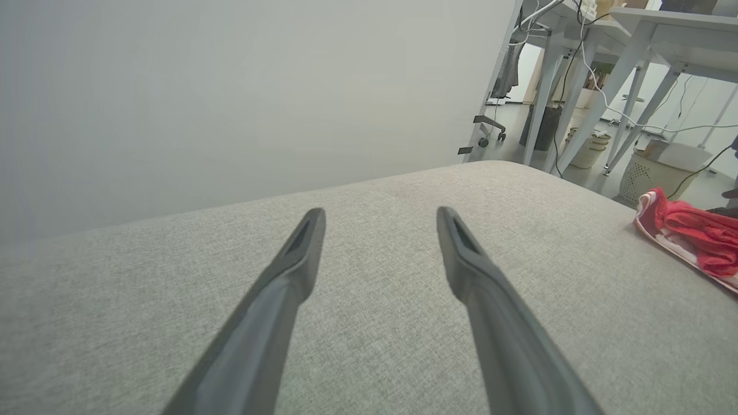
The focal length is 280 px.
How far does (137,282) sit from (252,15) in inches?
14.71

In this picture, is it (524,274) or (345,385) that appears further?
(524,274)

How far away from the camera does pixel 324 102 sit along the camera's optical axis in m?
0.508

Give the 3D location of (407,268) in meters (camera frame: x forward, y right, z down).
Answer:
(0.214, 0.030, 0.055)

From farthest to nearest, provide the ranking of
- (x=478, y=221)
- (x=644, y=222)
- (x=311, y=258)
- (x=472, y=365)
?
(x=644, y=222)
(x=478, y=221)
(x=472, y=365)
(x=311, y=258)

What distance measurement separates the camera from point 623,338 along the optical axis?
187mm

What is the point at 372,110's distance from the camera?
0.577 metres

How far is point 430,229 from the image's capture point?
27.1 centimetres

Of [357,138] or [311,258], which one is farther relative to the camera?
[357,138]

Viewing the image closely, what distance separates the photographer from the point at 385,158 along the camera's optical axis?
66.6cm

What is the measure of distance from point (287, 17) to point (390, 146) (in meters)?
0.336

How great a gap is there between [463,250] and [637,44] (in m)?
1.041

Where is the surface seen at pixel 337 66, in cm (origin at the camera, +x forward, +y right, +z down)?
(49.0, -5.4, -22.7)

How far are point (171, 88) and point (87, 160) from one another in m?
0.144

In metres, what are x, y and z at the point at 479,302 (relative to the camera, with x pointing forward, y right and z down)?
(0.076, 0.030, 0.029)

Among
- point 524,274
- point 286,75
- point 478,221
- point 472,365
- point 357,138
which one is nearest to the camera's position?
point 472,365

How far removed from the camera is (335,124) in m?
0.542

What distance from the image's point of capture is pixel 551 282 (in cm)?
22.8

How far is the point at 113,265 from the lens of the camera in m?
0.175

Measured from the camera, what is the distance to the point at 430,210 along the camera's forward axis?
30.9cm

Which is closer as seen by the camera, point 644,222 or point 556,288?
point 556,288

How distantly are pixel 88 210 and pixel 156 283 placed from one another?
34.0 centimetres
